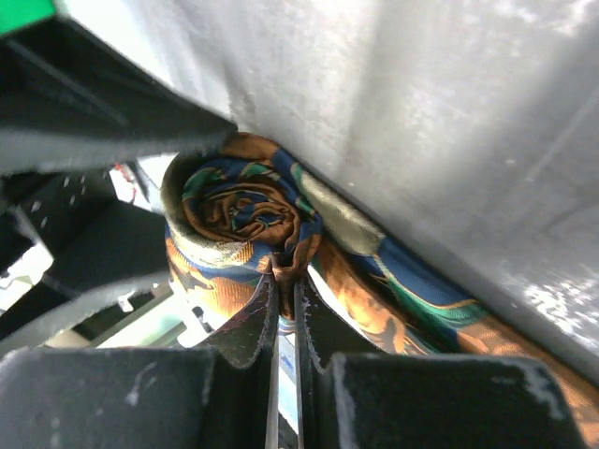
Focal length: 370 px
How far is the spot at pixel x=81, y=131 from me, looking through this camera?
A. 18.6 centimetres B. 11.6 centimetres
B
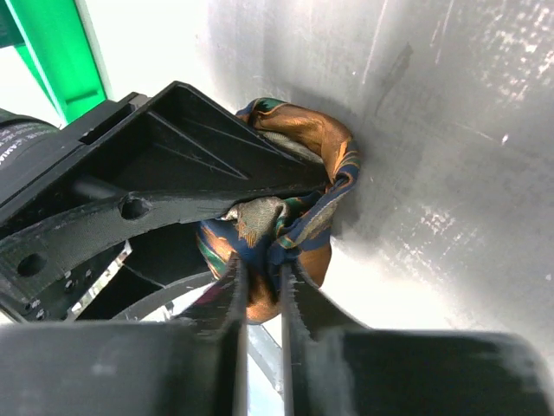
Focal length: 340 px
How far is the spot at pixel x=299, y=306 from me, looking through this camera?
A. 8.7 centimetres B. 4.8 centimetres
A
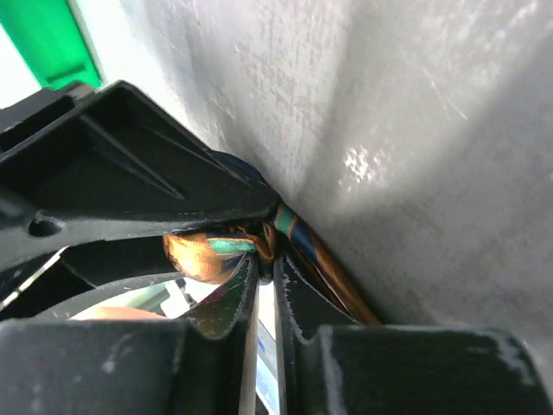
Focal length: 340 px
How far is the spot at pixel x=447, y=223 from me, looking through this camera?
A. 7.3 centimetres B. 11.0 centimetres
A
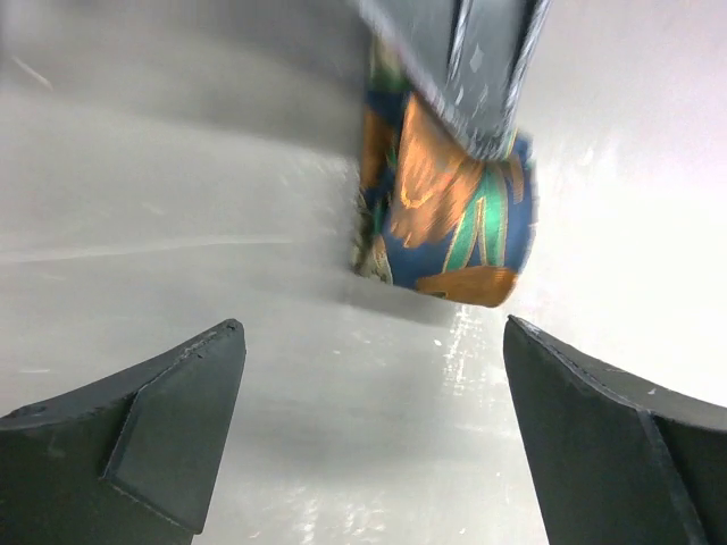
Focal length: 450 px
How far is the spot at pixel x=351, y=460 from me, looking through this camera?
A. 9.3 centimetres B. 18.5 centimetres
B
